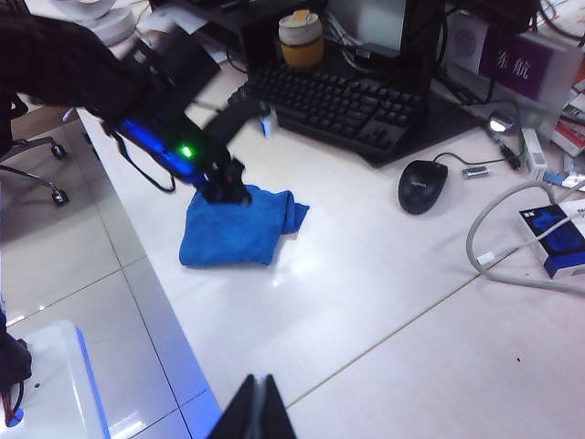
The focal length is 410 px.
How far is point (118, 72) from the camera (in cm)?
35.1
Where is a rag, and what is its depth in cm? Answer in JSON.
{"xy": [240, 228], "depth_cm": 59.1}
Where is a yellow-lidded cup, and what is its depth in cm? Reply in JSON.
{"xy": [302, 37], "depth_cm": 80.8}
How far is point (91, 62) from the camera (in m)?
0.34
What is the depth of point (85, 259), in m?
1.57
